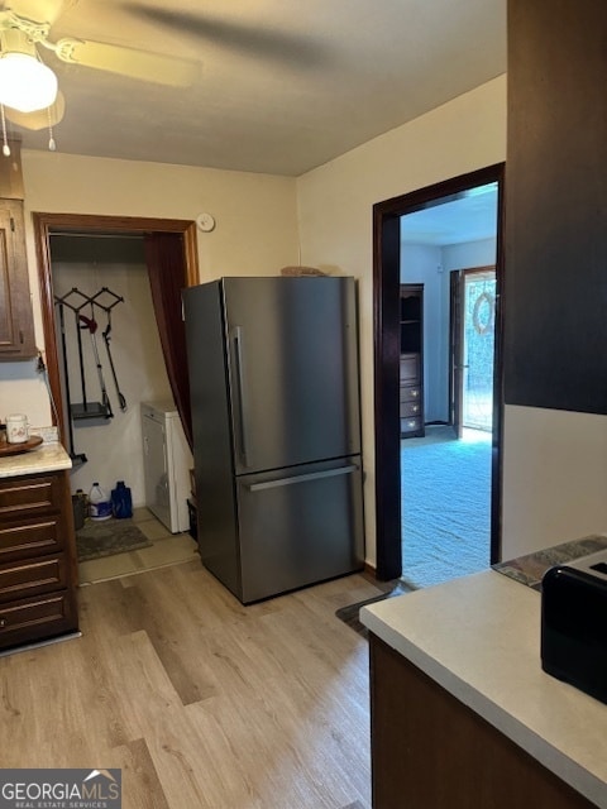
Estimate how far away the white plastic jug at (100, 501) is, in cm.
438.3
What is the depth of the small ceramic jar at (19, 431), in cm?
281.6
